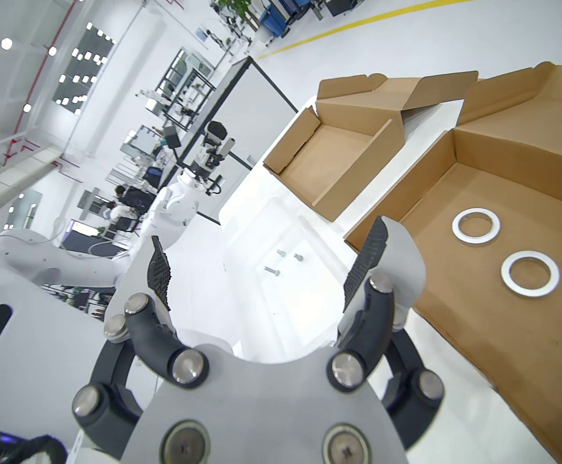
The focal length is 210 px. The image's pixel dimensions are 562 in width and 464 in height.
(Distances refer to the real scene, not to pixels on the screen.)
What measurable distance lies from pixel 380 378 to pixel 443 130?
409 mm

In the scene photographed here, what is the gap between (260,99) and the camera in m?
0.971

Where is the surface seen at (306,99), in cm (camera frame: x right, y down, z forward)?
(41.8, -146.6, 239.6)

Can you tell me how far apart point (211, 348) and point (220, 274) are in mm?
1980

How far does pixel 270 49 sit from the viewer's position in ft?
14.429

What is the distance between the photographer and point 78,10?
11.154 feet

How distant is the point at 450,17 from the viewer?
130.8 cm

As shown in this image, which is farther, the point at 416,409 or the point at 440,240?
the point at 440,240

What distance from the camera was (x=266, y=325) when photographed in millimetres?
436

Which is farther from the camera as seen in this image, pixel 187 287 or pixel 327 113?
pixel 187 287

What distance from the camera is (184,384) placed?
5.3cm

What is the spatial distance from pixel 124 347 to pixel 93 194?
6.054 metres

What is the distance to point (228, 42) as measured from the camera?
14.322 feet

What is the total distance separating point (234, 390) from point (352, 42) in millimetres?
3113

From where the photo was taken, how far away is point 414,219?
0.319m

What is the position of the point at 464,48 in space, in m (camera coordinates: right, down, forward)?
(1.226, -1.115, 1.145)

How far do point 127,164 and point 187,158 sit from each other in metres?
4.474

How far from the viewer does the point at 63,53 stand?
12.222ft

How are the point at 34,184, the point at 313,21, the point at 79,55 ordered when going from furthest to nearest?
1. the point at 34,184
2. the point at 79,55
3. the point at 313,21

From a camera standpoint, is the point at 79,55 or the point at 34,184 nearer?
the point at 79,55

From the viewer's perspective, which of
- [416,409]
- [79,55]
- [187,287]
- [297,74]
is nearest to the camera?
[416,409]

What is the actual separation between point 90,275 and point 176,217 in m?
0.272

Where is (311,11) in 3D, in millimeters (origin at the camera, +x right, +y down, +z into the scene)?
(804, -4133, 3762)
